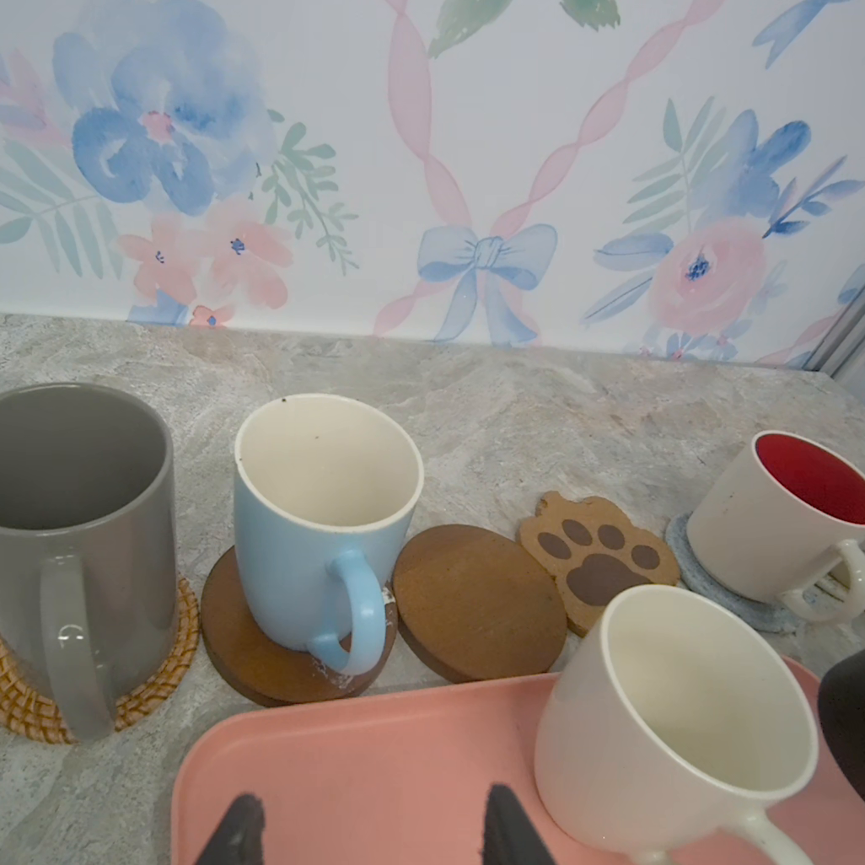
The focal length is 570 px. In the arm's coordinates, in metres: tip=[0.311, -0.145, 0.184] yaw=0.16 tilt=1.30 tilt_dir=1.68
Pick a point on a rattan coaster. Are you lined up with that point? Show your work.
Rattan coaster: pixel (13, 703)
Where the gripper would land if it went straight down: below the picture
Error right in the picture: about -0.130 m
Error up in the picture: about 0.099 m
Picture right, in the arm's axes = (cos(yaw), sin(yaw)) = (cos(0.16), sin(0.16)) = (0.987, 0.159)
Picture up, in the arm's axes = (-sin(yaw), cos(yaw)) = (-0.159, 0.987)
Move = error right * picture right + error up * picture up = -0.130 * (0.987, 0.159) + 0.099 * (-0.159, 0.987) = (-0.144, 0.077) m
Goal = tip + move = (0.311, -0.145) + (-0.144, 0.077) = (0.167, -0.068) m
Distance to move = sqrt((-0.144)^2 + 0.077^2) = 0.163 m
Lined up (within 0.02 m)? 0.163 >= 0.02, so no
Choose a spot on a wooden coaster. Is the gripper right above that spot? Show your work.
Wooden coaster: pixel (480, 601)
Where the gripper would land if it went straight down: below the picture
Error right in the picture: about 0.104 m
Error up in the picture: about 0.179 m
Picture right, in the arm's axes = (cos(yaw), sin(yaw)) = (cos(0.16), sin(0.16)) = (0.987, 0.159)
Picture up, in the arm's axes = (-sin(yaw), cos(yaw)) = (-0.159, 0.987)
Move = error right * picture right + error up * picture up = 0.104 * (0.987, 0.159) + 0.179 * (-0.159, 0.987) = (0.074, 0.193) m
Goal = tip + move = (0.311, -0.145) + (0.074, 0.193) = (0.385, 0.048) m
Distance to move = sqrt(0.074^2 + 0.193^2) = 0.207 m
Lined up (within 0.02 m)? 0.207 >= 0.02, so no
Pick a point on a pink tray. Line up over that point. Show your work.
Pink tray: pixel (373, 776)
Where the gripper would land if it went straight down: below the picture
Error right in the picture: about 0.037 m
Error up in the picture: about 0.080 m
Picture right, in the arm's axes = (cos(yaw), sin(yaw)) = (cos(0.16), sin(0.16)) = (0.987, 0.159)
Picture up, in the arm's axes = (-sin(yaw), cos(yaw)) = (-0.159, 0.987)
Move = error right * picture right + error up * picture up = 0.037 * (0.987, 0.159) + 0.080 * (-0.159, 0.987) = (0.024, 0.085) m
Goal = tip + move = (0.311, -0.145) + (0.024, 0.085) = (0.335, -0.060) m
Distance to move = sqrt(0.024^2 + 0.085^2) = 0.088 m
Lined up already (within 0.02 m)? 0.088 >= 0.02, so no
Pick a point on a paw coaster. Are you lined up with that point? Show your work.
Paw coaster: pixel (592, 549)
Where the gripper would land if it went straight down: below the picture
Error right in the picture: about 0.198 m
Error up in the picture: about 0.236 m
Picture right, in the arm's axes = (cos(yaw), sin(yaw)) = (cos(0.16), sin(0.16)) = (0.987, 0.159)
Picture up, in the arm's axes = (-sin(yaw), cos(yaw)) = (-0.159, 0.987)
Move = error right * picture right + error up * picture up = 0.198 * (0.987, 0.159) + 0.236 * (-0.159, 0.987) = (0.158, 0.264) m
Goal = tip + move = (0.311, -0.145) + (0.158, 0.264) = (0.469, 0.119) m
Distance to move = sqrt(0.158^2 + 0.264^2) = 0.308 m
Lined up (within 0.02 m)? 0.308 >= 0.02, so no
